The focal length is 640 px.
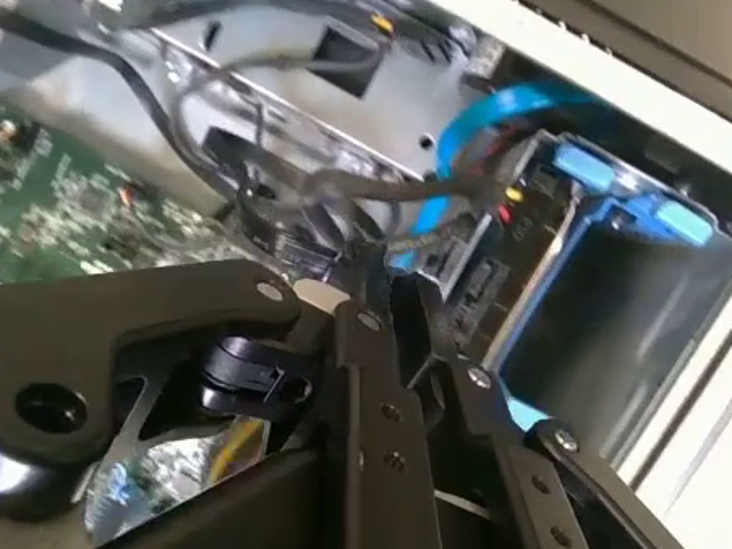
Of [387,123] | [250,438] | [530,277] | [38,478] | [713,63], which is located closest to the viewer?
[38,478]

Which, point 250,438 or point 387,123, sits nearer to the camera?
point 387,123

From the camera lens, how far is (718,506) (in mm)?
343

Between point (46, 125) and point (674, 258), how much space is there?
12.05 inches

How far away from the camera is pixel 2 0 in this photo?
0.24m

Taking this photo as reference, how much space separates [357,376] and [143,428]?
0.04m

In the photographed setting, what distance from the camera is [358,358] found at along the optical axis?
0.11 meters

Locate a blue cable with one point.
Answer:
[496, 106]

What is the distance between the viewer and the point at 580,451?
114 mm

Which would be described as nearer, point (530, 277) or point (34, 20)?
point (530, 277)

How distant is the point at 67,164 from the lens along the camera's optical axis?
33.3 cm

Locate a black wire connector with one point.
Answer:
(468, 272)

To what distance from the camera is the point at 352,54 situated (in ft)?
0.79

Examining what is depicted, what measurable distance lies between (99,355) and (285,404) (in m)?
0.04

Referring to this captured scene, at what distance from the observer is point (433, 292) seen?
0.501 ft

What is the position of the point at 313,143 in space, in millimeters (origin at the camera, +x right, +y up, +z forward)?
(-27, 67, 334)

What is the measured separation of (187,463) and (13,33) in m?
0.22

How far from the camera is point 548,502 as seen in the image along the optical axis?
0.09 meters

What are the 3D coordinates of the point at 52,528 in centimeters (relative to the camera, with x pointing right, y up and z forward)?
(-3.4, -2.7, 6.7)
